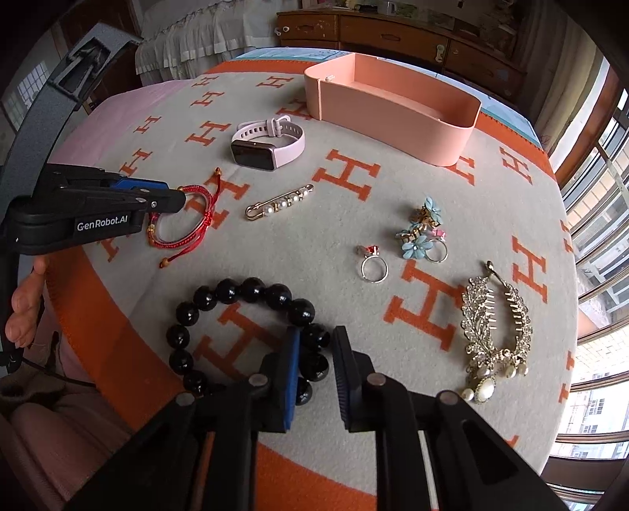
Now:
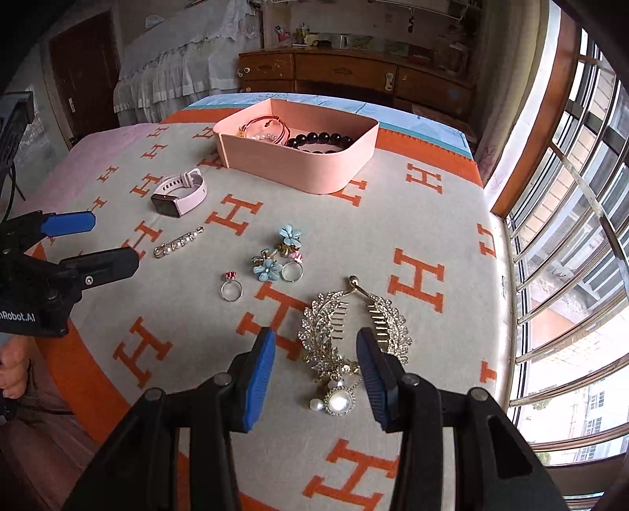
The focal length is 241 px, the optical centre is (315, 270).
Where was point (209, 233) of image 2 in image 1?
[321, 193]
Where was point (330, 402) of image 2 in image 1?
[481, 391]
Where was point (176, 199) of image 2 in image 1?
[272, 148]
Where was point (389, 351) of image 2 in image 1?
[522, 339]
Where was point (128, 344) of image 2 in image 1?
[217, 338]
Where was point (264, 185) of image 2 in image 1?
[373, 145]
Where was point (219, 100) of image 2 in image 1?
[273, 53]
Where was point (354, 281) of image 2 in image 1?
[490, 267]
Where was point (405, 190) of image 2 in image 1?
[506, 176]
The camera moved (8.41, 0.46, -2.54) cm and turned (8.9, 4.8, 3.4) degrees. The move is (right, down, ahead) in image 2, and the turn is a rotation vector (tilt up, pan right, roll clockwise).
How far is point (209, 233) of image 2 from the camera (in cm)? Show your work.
In image 1: (321, 193)
Lens distortion: too large to triangulate
Depth ≈ 20.2 cm
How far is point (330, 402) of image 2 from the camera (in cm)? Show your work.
In image 1: (481, 391)
Lens distortion: too large to triangulate
Depth ≈ 12.5 cm
